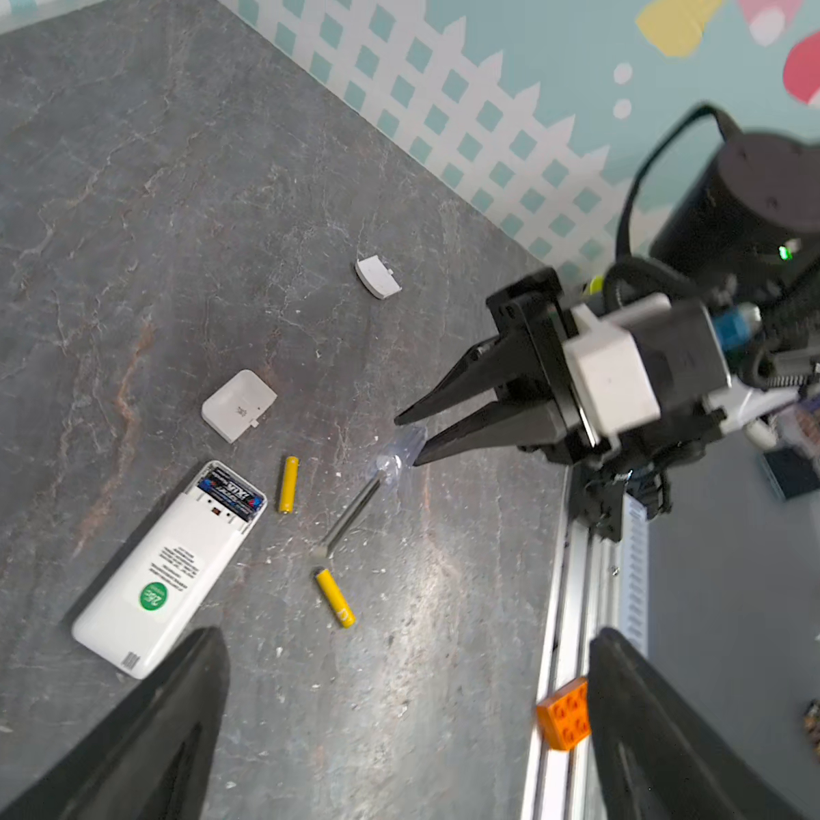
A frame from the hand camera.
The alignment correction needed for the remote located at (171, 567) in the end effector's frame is 14.7 cm to the left and 13.9 cm down.
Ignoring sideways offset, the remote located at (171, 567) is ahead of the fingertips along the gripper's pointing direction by 16.1 cm.
